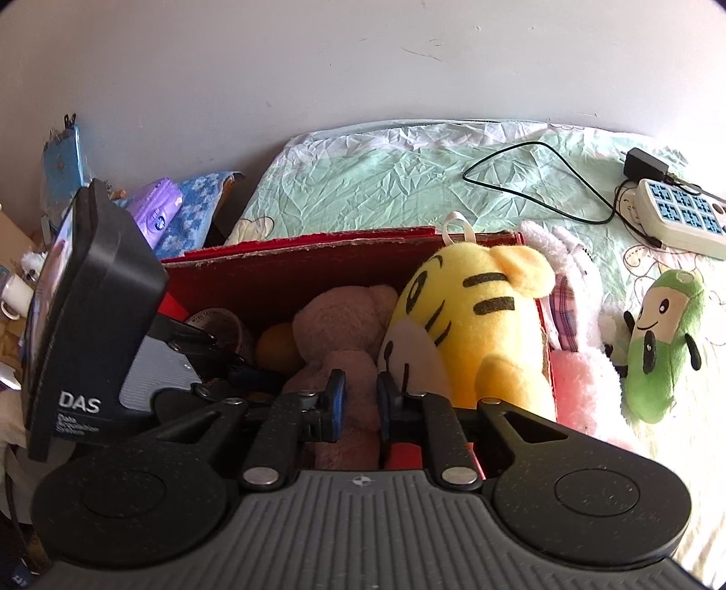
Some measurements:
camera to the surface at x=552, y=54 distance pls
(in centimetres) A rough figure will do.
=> 36
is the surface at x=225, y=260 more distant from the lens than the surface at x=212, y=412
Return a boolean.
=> True
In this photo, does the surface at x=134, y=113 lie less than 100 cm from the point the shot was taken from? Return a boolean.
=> True
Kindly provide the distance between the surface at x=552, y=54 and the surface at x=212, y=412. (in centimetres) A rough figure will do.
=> 59
